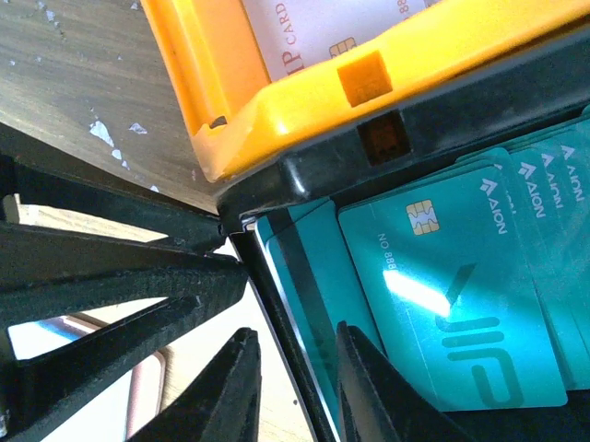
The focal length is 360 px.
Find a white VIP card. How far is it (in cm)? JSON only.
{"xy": [300, 34], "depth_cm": 11.7}
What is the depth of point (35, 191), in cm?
8.9
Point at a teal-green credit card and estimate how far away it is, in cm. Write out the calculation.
Pixel: (435, 248)
Opposite edges: (377, 325), (531, 279)
Apparent size = sqrt((531 - 377)^2 + (325 - 279)^2) = 161 px
Physical size: about 5.1 cm
Depth = focal length * physical size / apparent size = 360 * 5.1 / 161 = 11.4 cm
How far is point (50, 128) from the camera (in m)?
0.164
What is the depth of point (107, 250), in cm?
7.7
